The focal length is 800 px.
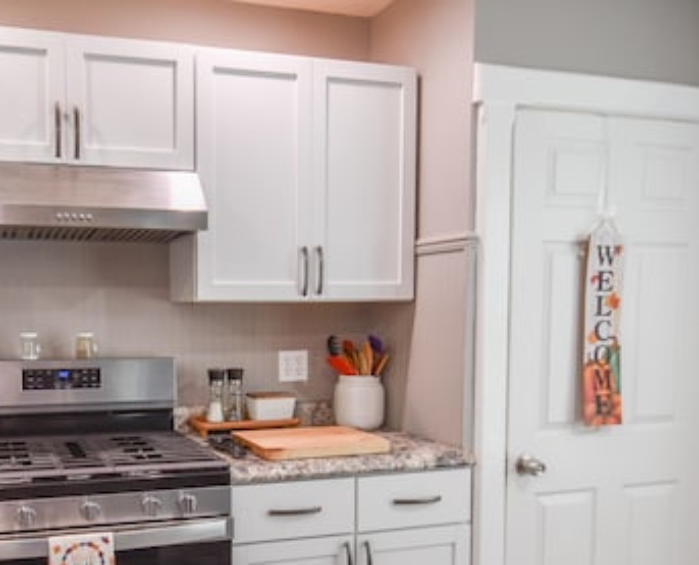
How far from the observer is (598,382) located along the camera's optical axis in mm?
2640

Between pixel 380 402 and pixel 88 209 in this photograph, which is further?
pixel 380 402

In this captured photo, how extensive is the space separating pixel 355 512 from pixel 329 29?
179 centimetres

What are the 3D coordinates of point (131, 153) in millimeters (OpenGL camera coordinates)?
(-667, 388, -2450)

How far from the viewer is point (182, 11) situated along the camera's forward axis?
9.45ft

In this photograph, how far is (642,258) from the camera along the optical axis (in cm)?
277

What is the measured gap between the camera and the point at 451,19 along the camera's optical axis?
104 inches

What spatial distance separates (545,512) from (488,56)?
4.74 feet

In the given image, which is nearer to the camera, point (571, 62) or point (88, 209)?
point (88, 209)

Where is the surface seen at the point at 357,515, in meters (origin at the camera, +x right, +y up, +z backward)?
(0.02, -0.69, -2.33)

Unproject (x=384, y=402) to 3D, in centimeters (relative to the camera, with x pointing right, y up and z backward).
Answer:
(12, -45, -295)

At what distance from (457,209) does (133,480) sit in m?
1.29

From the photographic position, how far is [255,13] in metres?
2.98

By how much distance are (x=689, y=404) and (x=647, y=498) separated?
1.19 ft

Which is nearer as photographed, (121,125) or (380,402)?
(121,125)

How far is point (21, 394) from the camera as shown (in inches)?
98.8

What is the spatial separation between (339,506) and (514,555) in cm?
64

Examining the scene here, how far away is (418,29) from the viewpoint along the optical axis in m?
2.83

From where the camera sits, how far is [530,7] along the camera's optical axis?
262 centimetres

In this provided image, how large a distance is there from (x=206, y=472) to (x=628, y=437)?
1.46m

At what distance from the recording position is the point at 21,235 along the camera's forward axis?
2.52m
